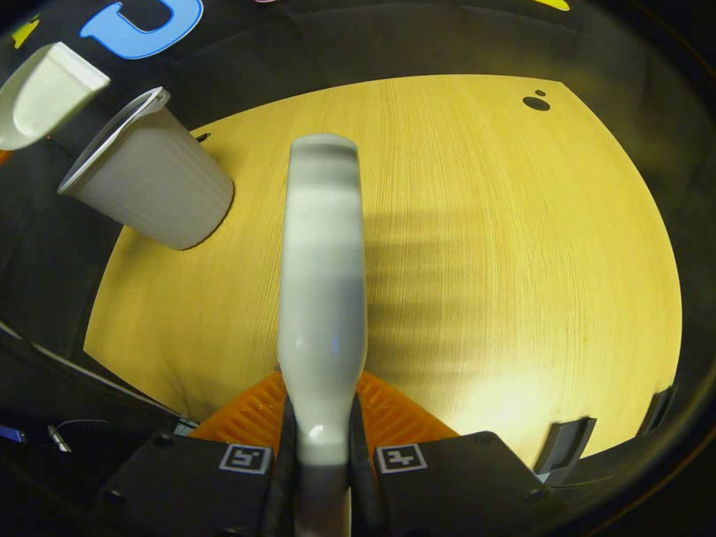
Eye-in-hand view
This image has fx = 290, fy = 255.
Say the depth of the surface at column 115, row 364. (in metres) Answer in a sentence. Looking through the camera, the surface at column 115, row 364 is about 0.257 metres away.
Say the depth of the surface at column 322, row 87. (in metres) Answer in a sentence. Looking through the camera, the surface at column 322, row 87 is about 0.387 metres away.
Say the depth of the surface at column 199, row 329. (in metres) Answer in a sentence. Looking through the camera, the surface at column 199, row 329 is about 0.250 metres away.
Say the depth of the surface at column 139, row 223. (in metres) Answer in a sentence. Looking through the camera, the surface at column 139, row 223 is about 0.230 metres away.
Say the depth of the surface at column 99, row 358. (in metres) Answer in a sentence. Looking through the camera, the surface at column 99, row 358 is about 0.268 metres away.
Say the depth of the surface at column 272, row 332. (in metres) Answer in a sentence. Looking through the camera, the surface at column 272, row 332 is about 0.234 metres away.
